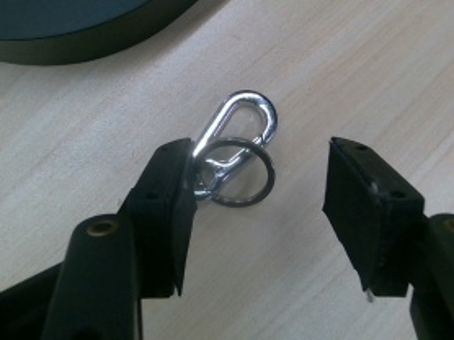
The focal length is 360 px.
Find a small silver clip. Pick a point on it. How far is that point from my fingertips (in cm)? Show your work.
Where the fingertips would meet: at (257, 167), depth ≈ 11.4 cm
Small silver clip: at (249, 98), depth ≈ 14.2 cm
Ahead = object depth - fingertip depth = 14.2 - 11.4 = 2.8 cm
Right of the fingertips ≈ -0.1 cm
Down from the fingertips ≈ -2.6 cm
Straight-line distance = √(ahead² + right² + down²) = √(2.8² + (-0.1)² + (-2.6)²) = 3.8 cm
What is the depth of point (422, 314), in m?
0.07
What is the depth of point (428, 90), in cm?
15.4
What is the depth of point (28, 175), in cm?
13.0
